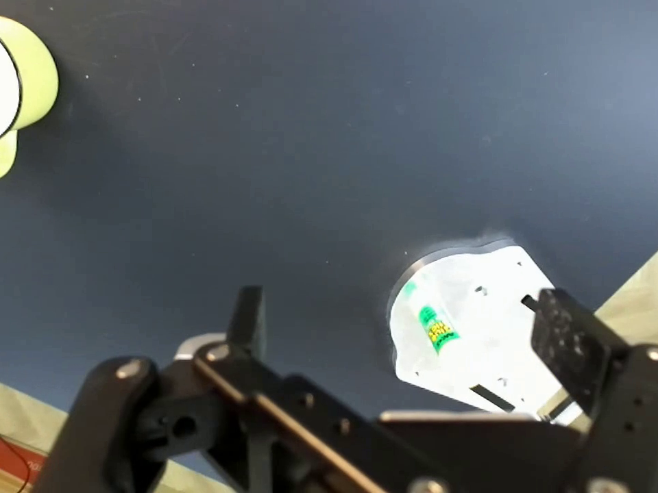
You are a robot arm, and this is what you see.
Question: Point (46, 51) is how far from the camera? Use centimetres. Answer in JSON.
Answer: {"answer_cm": 40.9}

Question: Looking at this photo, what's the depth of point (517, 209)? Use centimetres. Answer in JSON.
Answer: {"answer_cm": 51.4}

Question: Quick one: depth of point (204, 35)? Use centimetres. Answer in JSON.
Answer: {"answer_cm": 42.1}

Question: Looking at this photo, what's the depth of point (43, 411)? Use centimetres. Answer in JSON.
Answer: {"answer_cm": 145.1}

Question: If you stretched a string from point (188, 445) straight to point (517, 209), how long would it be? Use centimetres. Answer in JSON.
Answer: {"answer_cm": 46.3}

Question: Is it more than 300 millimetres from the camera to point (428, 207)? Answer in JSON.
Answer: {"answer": true}

